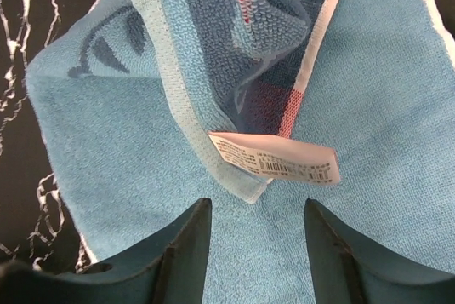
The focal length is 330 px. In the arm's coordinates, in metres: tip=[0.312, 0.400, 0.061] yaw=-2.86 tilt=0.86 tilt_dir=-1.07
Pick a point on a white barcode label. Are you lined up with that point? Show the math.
White barcode label: pixel (273, 157)
Spot straight below the gripper: (277, 195)
Offset right in the image ≈ 0.013 m
Offset up in the image ≈ 0.023 m
Image right, in the arm's axes = (cos(yaw), sin(yaw)) = (cos(-2.86), sin(-2.86)) = (-0.961, -0.278)
Image up, in the arm's axes = (-sin(yaw), cos(yaw)) = (0.278, -0.961)
Move = offset right · image right + offset up · image up = 0.013 · (-0.961, -0.278) + 0.023 · (0.278, -0.961) = (-0.006, -0.026) m
Goal = tip + move = (0.312, 0.400) + (-0.006, -0.026) = (0.306, 0.374) m
Length of the move = √((-0.006)² + (-0.026)²) = 0.027 m
Lined up (within 0.02 m)? 0.027 ≥ 0.02, so no
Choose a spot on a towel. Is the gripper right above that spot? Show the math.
Towel: pixel (389, 97)
Spot straight below the gripper: (277, 195)
Offset right in the image ≈ 0.061 m
Offset up in the image ≈ 0.053 m
Image right, in the arm's axes = (cos(yaw), sin(yaw)) = (cos(-2.86), sin(-2.86)) = (-0.961, -0.278)
Image up, in the arm's axes = (-sin(yaw), cos(yaw)) = (0.278, -0.961)
Move = offset right · image right + offset up · image up = 0.061 · (-0.961, -0.278) + 0.053 · (0.278, -0.961) = (-0.044, -0.068) m
Goal = tip + move = (0.312, 0.400) + (-0.044, -0.068) = (0.268, 0.332) m
Length of the move = √((-0.044)² + (-0.068)²) = 0.081 m
Lined up (within 0.02 m)? 0.081 ≥ 0.02, so no
